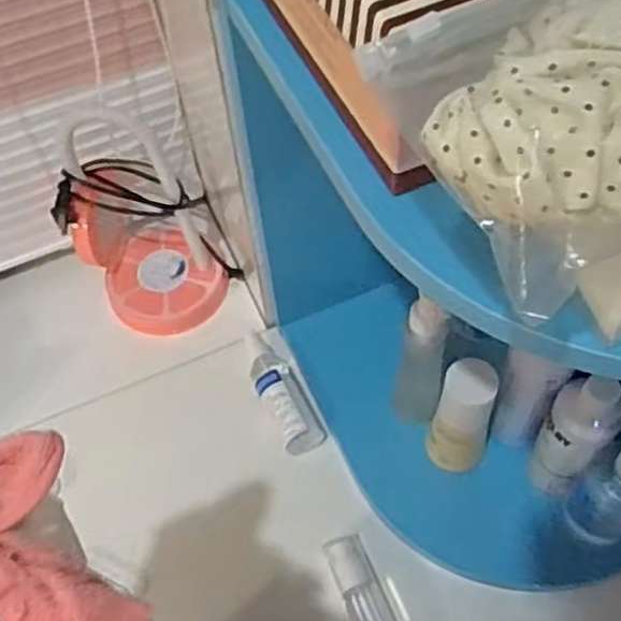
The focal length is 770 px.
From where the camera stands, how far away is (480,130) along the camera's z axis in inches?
9.46

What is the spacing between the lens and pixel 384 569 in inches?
26.41

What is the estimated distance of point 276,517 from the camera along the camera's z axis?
2.265 ft

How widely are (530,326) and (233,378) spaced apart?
1.470 ft

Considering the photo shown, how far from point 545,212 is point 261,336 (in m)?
0.593

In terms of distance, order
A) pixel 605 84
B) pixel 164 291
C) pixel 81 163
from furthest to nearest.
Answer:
pixel 164 291
pixel 81 163
pixel 605 84

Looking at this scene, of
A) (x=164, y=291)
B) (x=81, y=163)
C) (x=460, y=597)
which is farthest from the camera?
(x=164, y=291)

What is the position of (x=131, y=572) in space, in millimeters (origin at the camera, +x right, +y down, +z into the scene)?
(-160, 235, 687)

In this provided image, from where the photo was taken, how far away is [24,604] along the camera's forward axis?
0.923 ft

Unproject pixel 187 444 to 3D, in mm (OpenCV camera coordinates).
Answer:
(-115, 125, 715)

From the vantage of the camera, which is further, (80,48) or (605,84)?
(80,48)

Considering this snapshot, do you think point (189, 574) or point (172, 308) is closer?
point (189, 574)

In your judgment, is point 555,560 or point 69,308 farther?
point 69,308

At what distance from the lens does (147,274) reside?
2.754 feet

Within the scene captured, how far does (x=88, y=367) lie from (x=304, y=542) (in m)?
0.299

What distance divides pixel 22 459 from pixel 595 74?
0.847ft

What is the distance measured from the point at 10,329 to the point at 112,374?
128 millimetres

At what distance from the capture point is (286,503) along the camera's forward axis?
69.1 cm

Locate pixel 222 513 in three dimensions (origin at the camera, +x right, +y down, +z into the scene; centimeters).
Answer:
(-8.0, 18.5, 69.9)

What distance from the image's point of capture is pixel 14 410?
79.3cm

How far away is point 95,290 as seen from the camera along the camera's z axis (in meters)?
0.833

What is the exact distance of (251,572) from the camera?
0.680 meters

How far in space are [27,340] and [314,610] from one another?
0.417 metres
